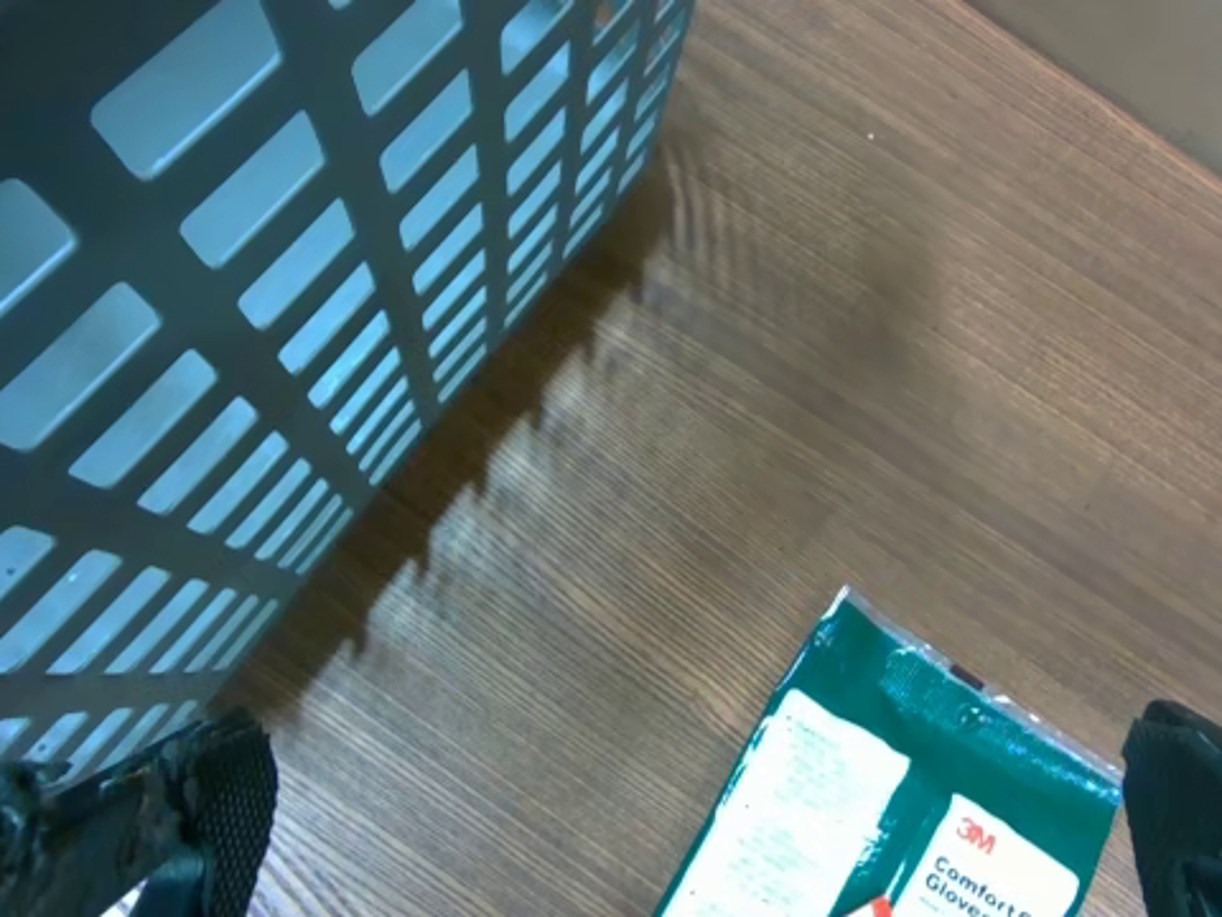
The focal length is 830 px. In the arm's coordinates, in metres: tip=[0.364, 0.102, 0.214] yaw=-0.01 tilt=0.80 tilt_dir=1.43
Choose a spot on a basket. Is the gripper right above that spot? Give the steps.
Basket: at (273, 306)
Spot straight below the gripper: (622, 746)
Offset right in the image ≈ -0.075 m
Offset up in the image ≈ 0.077 m
Image right, in the arm's axes = (cos(yaw), sin(yaw)) = (cos(-0.01), sin(-0.01)) = (1.000, -0.010)
Image up, in the arm's axes = (-sin(yaw), cos(yaw)) = (0.010, 1.000)
Move = offset right × image right + offset up × image up = -0.075 × (1.000, -0.010) + 0.077 × (0.010, 1.000) = (-0.074, 0.078) m
New position = tip + move = (0.364, 0.102) + (-0.074, 0.078) = (0.290, 0.180) m
Distance to move = √((-0.074)² + 0.078²) = 0.108 m
Lined up (within 0.02 m)? 0.108 ≥ 0.02, so no
